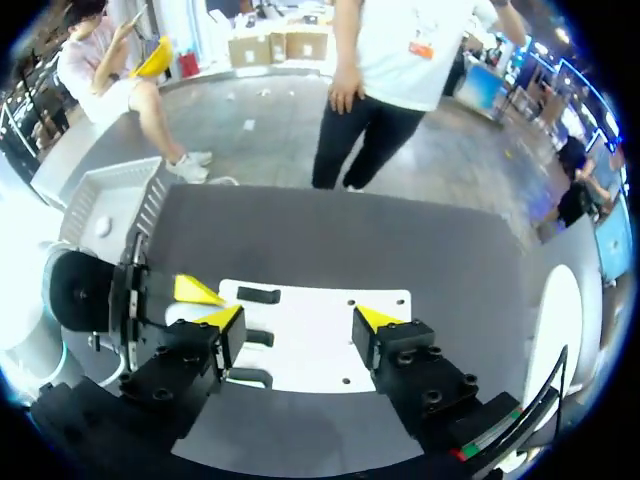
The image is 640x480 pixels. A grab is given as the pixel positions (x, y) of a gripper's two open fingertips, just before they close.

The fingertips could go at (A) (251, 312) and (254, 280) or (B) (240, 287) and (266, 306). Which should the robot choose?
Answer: A

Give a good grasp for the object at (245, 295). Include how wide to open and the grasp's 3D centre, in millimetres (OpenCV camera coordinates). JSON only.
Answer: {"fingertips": [[259, 311], [263, 284]], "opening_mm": 40, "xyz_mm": [-67, 93, 293]}

